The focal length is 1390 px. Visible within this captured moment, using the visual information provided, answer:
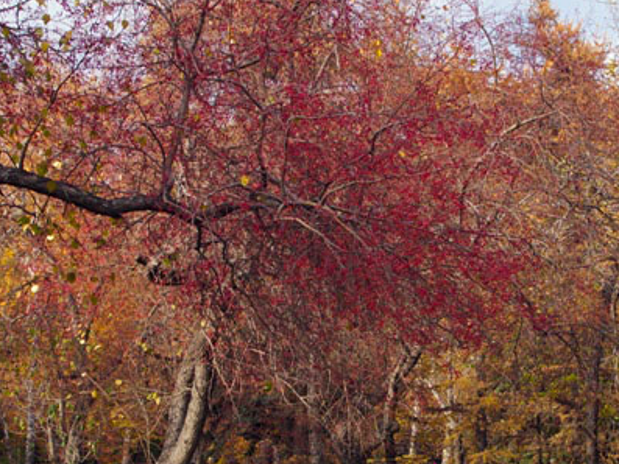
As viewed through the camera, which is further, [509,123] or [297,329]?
[509,123]

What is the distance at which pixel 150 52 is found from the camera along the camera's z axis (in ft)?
33.2

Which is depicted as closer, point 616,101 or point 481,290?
point 481,290

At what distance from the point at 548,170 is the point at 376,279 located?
358 inches

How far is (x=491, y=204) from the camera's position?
1395 centimetres

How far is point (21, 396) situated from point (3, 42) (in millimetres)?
13513

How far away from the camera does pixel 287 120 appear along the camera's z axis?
9.27 m

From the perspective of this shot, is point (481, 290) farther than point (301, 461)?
No

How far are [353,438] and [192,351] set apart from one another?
5842 millimetres

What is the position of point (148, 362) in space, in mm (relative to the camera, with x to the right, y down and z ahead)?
(-2157, 1755, 18774)

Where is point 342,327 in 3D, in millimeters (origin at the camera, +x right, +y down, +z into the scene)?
(246, 717, 10358)

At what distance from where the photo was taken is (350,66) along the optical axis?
1309 cm

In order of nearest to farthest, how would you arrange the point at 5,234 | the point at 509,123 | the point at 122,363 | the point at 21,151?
the point at 21,151
the point at 5,234
the point at 509,123
the point at 122,363

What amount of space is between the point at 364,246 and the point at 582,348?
38.4 feet

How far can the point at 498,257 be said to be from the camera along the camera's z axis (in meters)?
10.1

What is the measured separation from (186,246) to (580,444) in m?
12.3

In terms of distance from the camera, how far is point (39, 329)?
14.5 meters

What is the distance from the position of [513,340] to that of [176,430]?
536 cm

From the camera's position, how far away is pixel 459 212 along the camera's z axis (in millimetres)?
10516

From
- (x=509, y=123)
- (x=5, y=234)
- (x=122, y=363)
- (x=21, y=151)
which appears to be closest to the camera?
(x=21, y=151)

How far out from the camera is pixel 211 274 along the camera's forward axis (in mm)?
9150

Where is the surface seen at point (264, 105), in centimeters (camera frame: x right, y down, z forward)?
(-33, -93, 1024)

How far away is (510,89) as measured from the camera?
1934 cm
